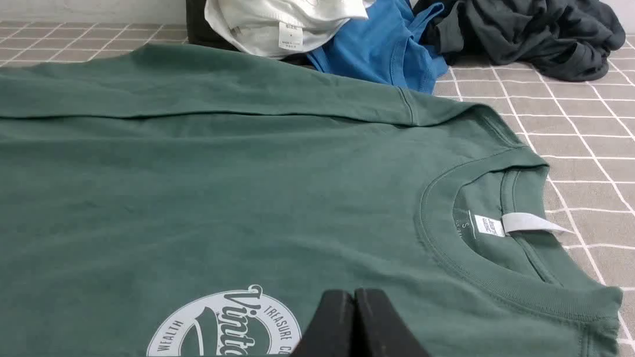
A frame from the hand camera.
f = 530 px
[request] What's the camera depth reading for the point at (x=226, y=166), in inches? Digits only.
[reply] 17.3
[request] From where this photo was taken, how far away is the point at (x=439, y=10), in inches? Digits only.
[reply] 22.9
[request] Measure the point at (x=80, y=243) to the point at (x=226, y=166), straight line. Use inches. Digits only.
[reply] 5.0
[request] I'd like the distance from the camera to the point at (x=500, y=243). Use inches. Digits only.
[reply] 14.0
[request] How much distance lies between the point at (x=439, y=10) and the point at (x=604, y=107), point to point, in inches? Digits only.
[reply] 7.8
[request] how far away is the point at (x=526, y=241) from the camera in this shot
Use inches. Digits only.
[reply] 14.1
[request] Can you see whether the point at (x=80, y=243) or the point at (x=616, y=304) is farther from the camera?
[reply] point at (x=80, y=243)
